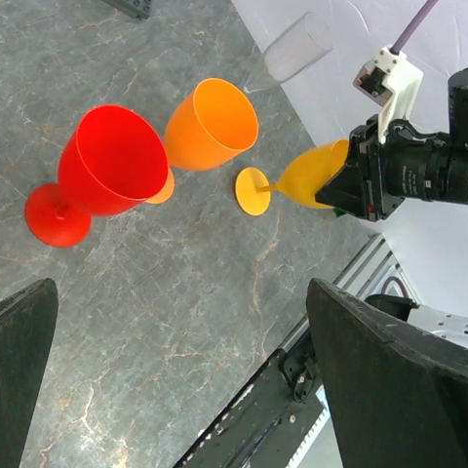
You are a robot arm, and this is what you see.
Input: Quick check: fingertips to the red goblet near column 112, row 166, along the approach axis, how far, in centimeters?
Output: 22.1 cm more.
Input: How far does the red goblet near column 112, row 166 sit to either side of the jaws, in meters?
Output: It comes to 0.069 m left.
